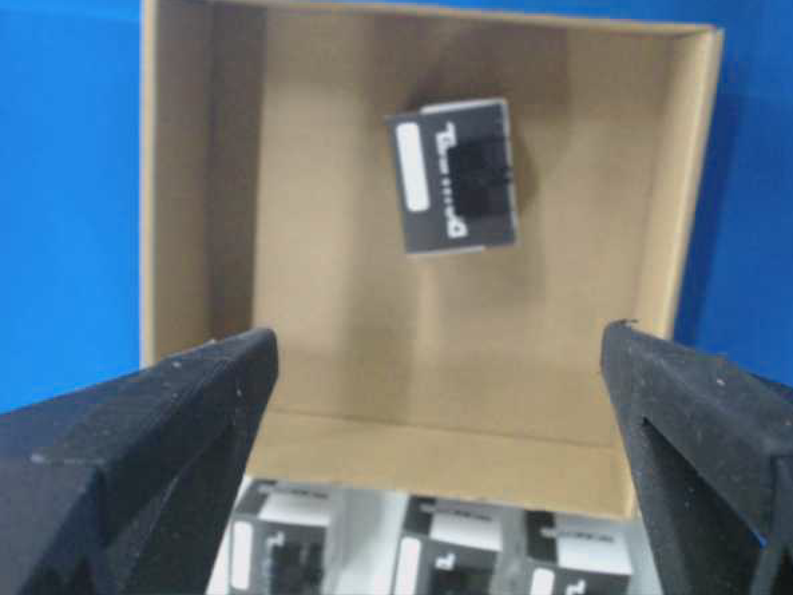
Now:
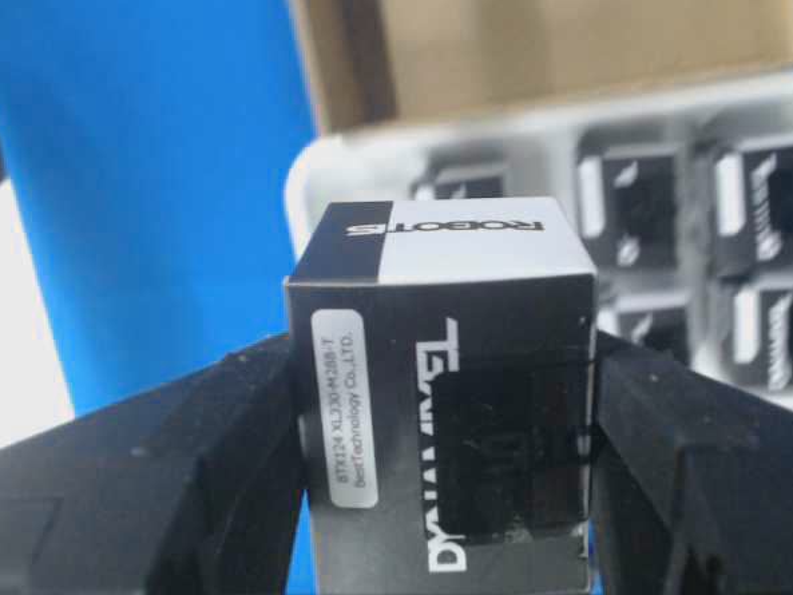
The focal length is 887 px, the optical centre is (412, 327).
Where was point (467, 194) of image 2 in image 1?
[288, 533]
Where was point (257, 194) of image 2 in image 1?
hidden
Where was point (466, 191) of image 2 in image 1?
[287, 530]
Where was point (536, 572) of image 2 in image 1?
out of view
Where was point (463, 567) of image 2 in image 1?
out of view
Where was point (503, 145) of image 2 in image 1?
[340, 480]
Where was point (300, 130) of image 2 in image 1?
hidden
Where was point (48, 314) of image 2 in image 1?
out of view
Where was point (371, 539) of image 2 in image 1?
out of view
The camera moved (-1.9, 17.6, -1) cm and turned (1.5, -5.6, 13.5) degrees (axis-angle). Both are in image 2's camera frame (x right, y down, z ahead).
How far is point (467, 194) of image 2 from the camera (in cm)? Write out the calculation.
In image 1: (288, 533)
Lens distortion: small
With the camera's turn undone = (288, 533) rotated by (-1.5, 5.6, -13.5) degrees = (428, 569)
Parallax in y = 569 - 194 = 375 px
Pixels from centre = 569 - 327 = 242 px
Depth = (focal length · move down - pixels from centre · move ahead) / parallax = (887 · 17.6 - 242 · (-1)) / 375 = (15611.2 - (-242)) / 375 = 15853.2 / 375 = 42.3 cm
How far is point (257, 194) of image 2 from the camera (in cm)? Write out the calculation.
In image 1: hidden, so can't triangulate
Depth by eye ≈ 49.9 cm
